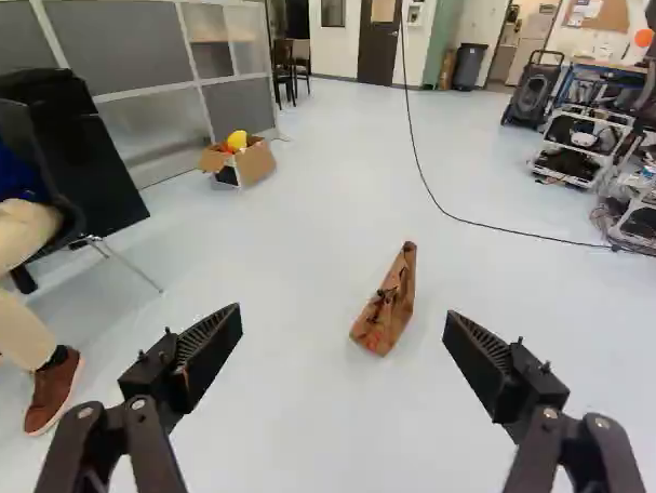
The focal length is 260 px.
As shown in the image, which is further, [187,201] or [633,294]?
[187,201]

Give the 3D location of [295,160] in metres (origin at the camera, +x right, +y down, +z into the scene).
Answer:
(-0.335, -0.887, 2.715)

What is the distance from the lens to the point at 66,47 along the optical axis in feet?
5.002

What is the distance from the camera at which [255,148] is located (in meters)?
2.142

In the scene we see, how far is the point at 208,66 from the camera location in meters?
2.258

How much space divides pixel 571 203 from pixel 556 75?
101.84 inches

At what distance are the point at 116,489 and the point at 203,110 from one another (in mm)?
2569

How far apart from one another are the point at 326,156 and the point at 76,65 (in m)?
1.927

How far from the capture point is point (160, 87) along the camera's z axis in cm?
203.2

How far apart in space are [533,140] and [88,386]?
15.548 ft

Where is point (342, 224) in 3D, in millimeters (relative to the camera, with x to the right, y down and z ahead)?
(96, -157, 1810)

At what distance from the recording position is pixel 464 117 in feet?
13.851

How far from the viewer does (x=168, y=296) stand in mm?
1316

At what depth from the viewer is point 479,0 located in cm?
568.9

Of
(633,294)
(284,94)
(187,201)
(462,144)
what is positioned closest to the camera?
(633,294)

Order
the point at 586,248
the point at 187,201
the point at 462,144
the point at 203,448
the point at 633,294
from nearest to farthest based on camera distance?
the point at 203,448 → the point at 633,294 → the point at 586,248 → the point at 187,201 → the point at 462,144

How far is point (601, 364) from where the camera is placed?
38.44 inches

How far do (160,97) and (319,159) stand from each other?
1389 mm

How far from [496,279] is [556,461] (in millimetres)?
1546

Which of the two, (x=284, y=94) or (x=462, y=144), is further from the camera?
(x=284, y=94)

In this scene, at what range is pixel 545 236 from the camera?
5.492ft

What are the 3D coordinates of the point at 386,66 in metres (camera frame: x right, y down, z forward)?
(1.429, -4.420, 6.395)
